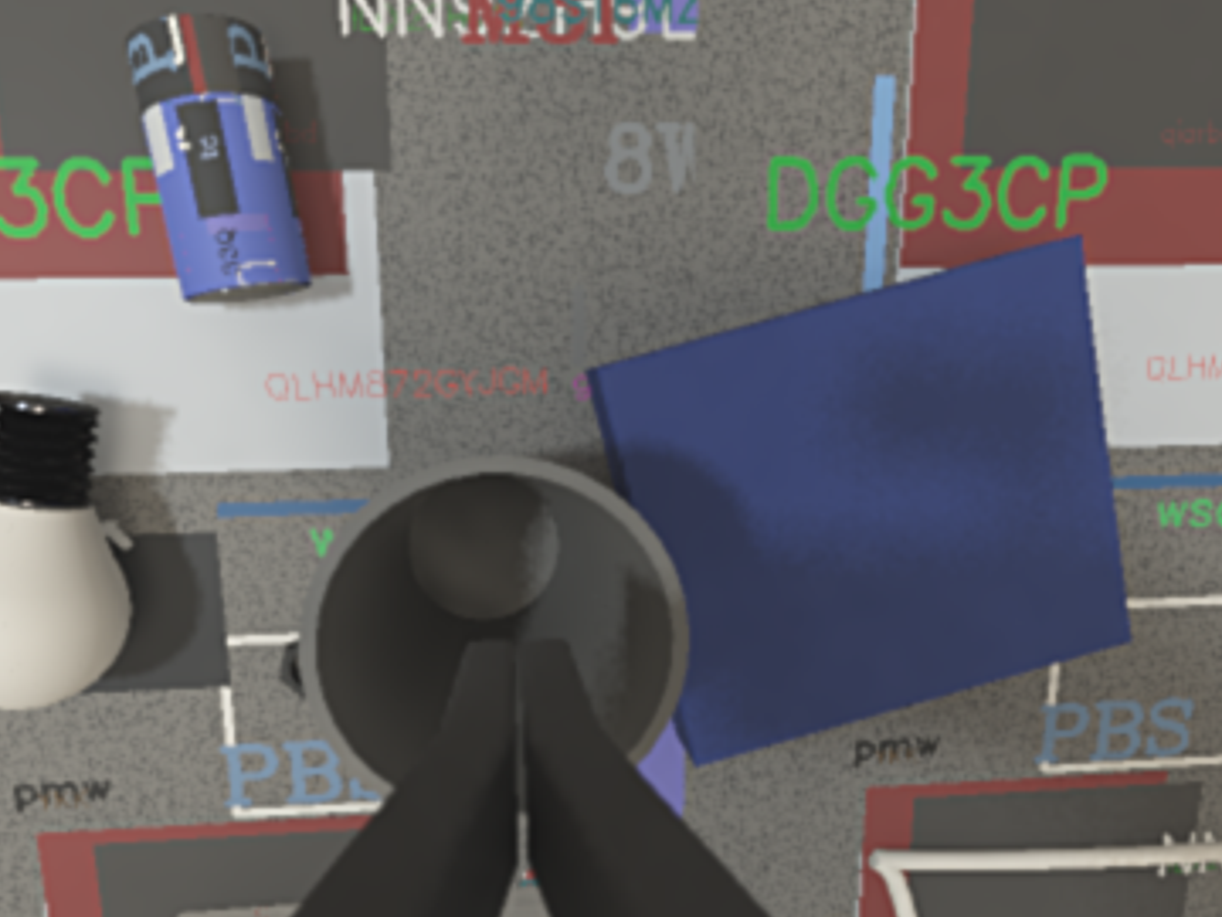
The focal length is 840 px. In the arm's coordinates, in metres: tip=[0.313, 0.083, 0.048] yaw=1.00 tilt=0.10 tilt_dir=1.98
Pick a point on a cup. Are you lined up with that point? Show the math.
Cup: at (487, 589)
Spot straight below the gripper: (489, 533)
Gap right in the picture ≈ -0.001 m
Gap up in the picture ≈ -0.016 m
Picture right, in the arm's axes = (cos(yaw), sin(yaw)) = (cos(1.00), sin(1.00)) = (0.540, 0.841)
Picture up, in the arm's axes = (-sin(yaw), cos(yaw)) = (-0.841, 0.540)
Move = gap right × picture right + gap up × picture up = -0.001 × (0.540, 0.841) + (-0.016) × (-0.841, 0.540) = (0.013, -0.009) m
New position = tip + move = (0.313, 0.083) + (0.013, -0.009) = (0.326, 0.074) m
Length of the move = √(0.013² + (-0.009)²) = 0.016 m
Lined up (within 0.02 m)? 0.016 < 0.02, so yes
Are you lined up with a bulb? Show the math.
Bulb: at (25, 568)
Spot straight below the gripper: (489, 533)
Gap right in the picture ≈ -0.114 m
Gap up in the picture ≈ 0.003 m
Picture right, in the arm's axes = (cos(yaw), sin(yaw)) = (cos(1.00), sin(1.00)) = (0.540, 0.841)
Picture up, in the arm's axes = (-sin(yaw), cos(yaw)) = (-0.841, 0.540)
Move = gap right × picture right + gap up × picture up = -0.114 × (0.540, 0.841) + 0.003 × (-0.841, 0.540) = (-0.064, -0.094) m
New position = tip + move = (0.313, 0.083) + (-0.064, -0.094) = (0.249, -0.011) m
Length of the move = √((-0.064)² + (-0.094)²) = 0.114 m
Lined up (within 0.02 m)? 0.114 ≥ 0.02, so no
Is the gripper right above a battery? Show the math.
Battery: at (218, 157)
Spot straight below the gripper: (489, 533)
Gap right in the picture ≈ -0.062 m
Gap up in the picture ≈ 0.098 m
Picture right, in the arm's axes = (cos(yaw), sin(yaw)) = (cos(1.00), sin(1.00)) = (0.540, 0.841)
Picture up, in the arm's axes = (-sin(yaw), cos(yaw)) = (-0.841, 0.540)
Move = gap right × picture right + gap up × picture up = -0.062 × (0.540, 0.841) + 0.098 × (-0.841, 0.540) = (-0.116, 0.001) m
New position = tip + move = (0.313, 0.083) + (-0.116, 0.001) = (0.197, 0.084) m
Length of the move = √((-0.116)² + 0.001²) = 0.116 m
Lined up (within 0.02 m)? 0.116 ≥ 0.02, so no
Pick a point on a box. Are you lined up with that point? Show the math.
Box: at (877, 497)
Spot straight below the gripper: (489, 533)
Gap right in the picture ≈ 0.109 m
Gap up in the picture ≈ 0.010 m
Picture right, in the arm's axes = (cos(yaw), sin(yaw)) = (cos(1.00), sin(1.00)) = (0.540, 0.841)
Picture up, in the arm's axes = (-sin(yaw), cos(yaw)) = (-0.841, 0.540)
Move = gap right × picture right + gap up × picture up = 0.109 × (0.540, 0.841) + 0.010 × (-0.841, 0.540) = (0.050, 0.097) m
New position = tip + move = (0.313, 0.083) + (0.050, 0.097) = (0.363, 0.180) m
Length of the move = √(0.050² + 0.097²) = 0.109 m
Lined up (within 0.02 m)? 0.109 ≥ 0.02, so no
